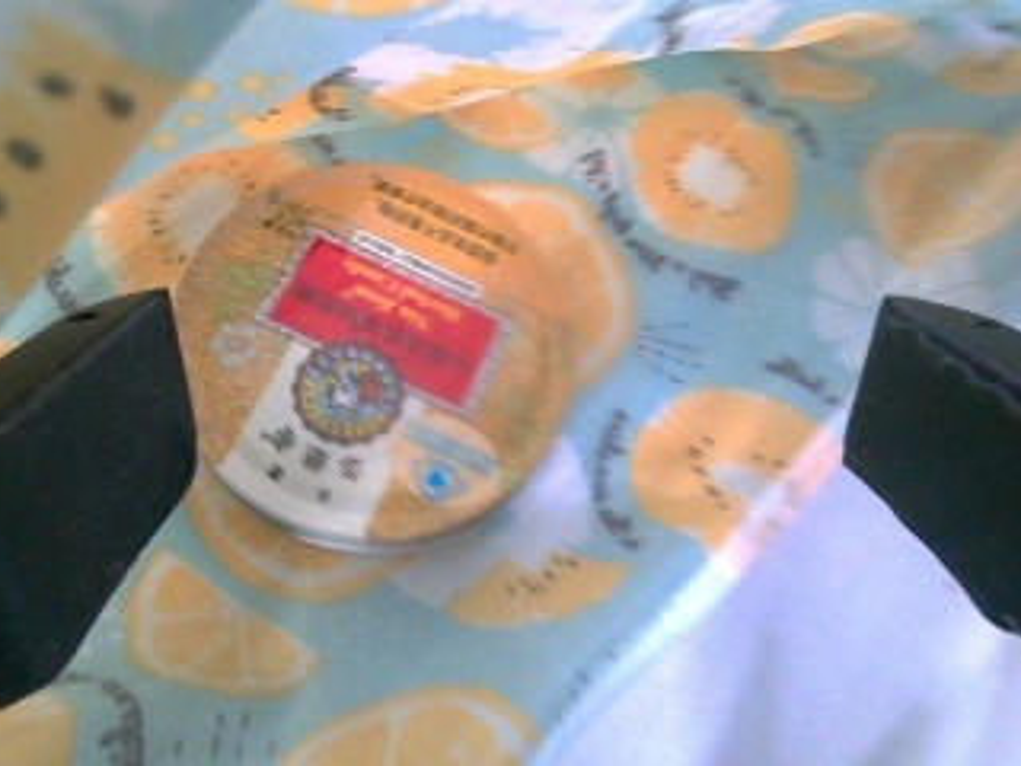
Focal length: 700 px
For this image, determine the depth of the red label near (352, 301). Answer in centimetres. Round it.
It's 12cm away.

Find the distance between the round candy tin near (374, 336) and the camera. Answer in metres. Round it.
Depth: 0.12m.

